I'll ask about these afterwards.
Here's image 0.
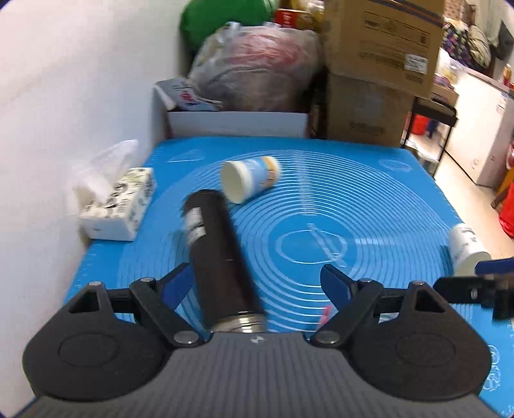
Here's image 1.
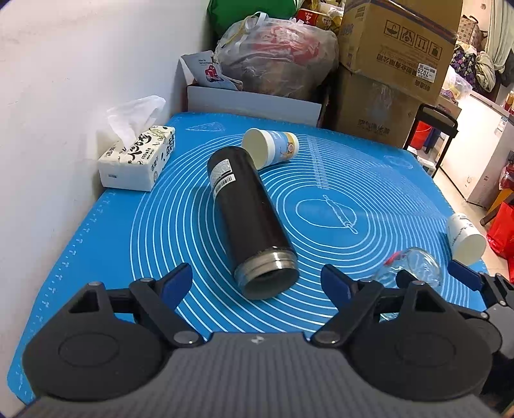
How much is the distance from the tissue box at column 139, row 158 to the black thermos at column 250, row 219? Roughly 195 mm in a straight line.
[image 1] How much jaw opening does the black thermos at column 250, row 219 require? Roughly 57 mm.
